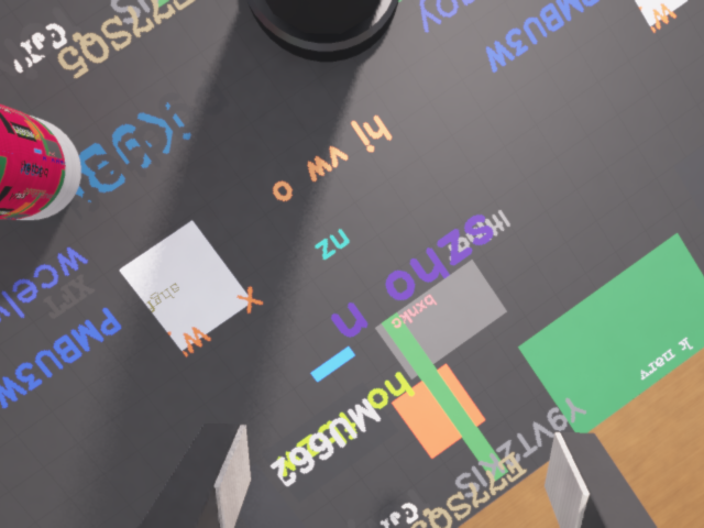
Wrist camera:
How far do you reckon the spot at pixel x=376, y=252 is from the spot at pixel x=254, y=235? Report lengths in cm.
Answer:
7.3 cm
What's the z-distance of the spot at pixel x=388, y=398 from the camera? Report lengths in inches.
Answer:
11.7 in
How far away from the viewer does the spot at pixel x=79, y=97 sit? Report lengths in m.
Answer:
0.283 m
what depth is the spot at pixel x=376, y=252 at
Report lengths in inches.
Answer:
11.4 in
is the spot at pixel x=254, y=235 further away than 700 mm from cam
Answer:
nope
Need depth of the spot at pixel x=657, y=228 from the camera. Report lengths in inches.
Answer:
11.4 in
